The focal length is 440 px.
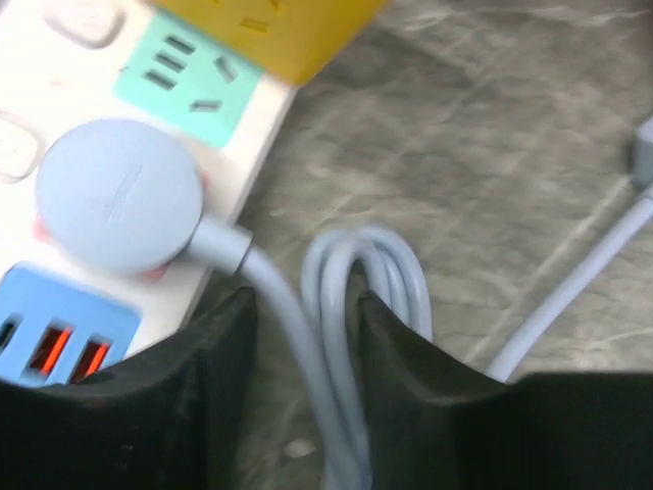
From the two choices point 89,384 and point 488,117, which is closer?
point 89,384

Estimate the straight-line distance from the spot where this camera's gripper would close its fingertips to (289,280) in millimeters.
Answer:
13

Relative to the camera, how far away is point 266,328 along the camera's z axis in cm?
15.6

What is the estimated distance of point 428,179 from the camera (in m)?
0.177

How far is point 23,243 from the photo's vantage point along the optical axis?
0.115 metres

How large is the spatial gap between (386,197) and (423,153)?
2.5cm

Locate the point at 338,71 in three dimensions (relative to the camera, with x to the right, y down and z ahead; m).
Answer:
(0.005, -0.069, 0.176)

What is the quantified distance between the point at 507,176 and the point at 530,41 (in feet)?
0.215

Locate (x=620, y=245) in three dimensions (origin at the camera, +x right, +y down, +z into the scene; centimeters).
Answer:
(12.5, 0.0, 18.7)

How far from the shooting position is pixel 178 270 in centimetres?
12.6

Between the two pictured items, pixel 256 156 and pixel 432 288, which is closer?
pixel 256 156

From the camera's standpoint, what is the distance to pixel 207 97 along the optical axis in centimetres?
13.4

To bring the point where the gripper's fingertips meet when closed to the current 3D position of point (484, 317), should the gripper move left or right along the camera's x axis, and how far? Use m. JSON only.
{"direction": "right", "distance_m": 0.068}

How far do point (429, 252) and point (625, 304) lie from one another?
0.297ft

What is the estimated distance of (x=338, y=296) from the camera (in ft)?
0.465

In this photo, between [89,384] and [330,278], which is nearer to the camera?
[89,384]

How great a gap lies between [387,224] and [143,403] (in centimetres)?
12.7

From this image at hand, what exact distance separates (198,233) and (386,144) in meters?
0.090

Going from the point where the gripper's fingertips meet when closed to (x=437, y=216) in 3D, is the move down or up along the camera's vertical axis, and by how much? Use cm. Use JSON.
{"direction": "up", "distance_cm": 2.9}

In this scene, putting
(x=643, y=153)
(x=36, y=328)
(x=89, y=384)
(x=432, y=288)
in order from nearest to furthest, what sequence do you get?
(x=89, y=384) → (x=36, y=328) → (x=432, y=288) → (x=643, y=153)

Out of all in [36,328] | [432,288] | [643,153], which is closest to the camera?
[36,328]

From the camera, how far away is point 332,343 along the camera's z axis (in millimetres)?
140

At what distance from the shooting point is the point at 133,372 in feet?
0.254

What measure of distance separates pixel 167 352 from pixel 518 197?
0.501ft

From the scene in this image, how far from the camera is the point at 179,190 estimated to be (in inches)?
4.47

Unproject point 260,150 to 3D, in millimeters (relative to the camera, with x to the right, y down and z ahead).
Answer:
(-21, -30, 140)

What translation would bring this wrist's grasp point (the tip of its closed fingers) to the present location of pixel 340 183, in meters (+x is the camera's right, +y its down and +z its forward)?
(0.012, -0.042, 0.020)
